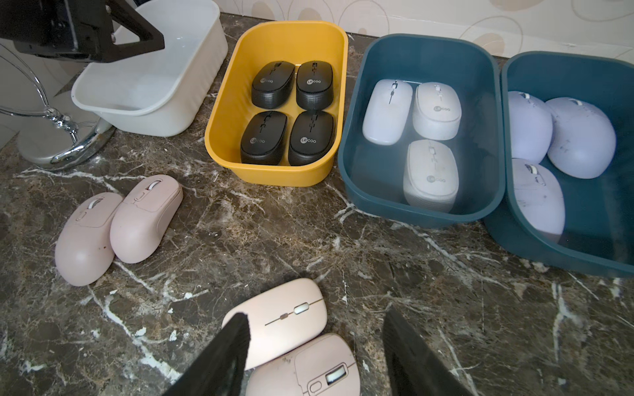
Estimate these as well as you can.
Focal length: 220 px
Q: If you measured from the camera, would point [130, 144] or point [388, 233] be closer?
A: Point [388, 233].
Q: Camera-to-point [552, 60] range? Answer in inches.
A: About 10.8 in.
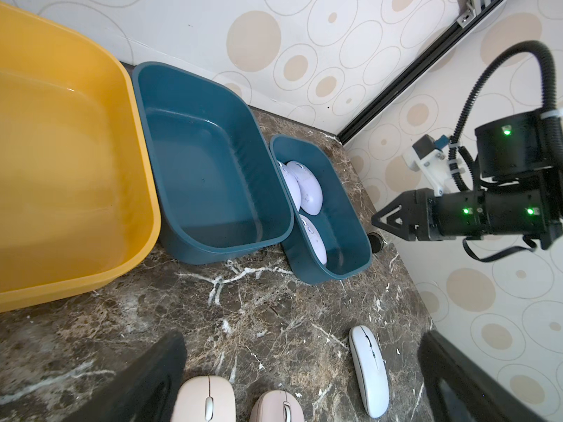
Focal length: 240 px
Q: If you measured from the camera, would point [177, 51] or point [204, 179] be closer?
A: Point [204, 179].
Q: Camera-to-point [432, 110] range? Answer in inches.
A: About 23.9 in.
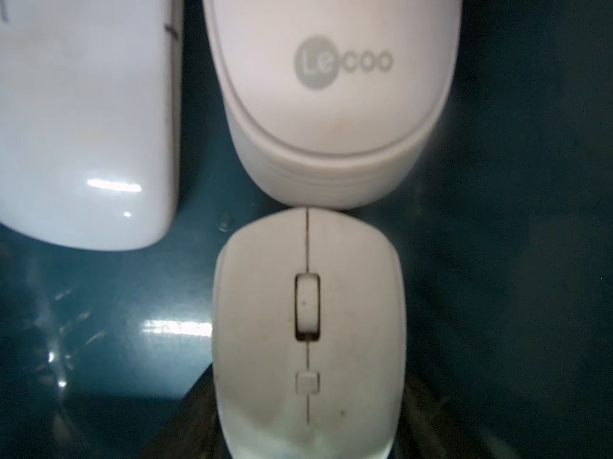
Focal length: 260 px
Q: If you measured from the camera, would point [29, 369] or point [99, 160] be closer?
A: Point [99, 160].
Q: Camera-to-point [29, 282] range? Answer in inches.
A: About 3.7 in.
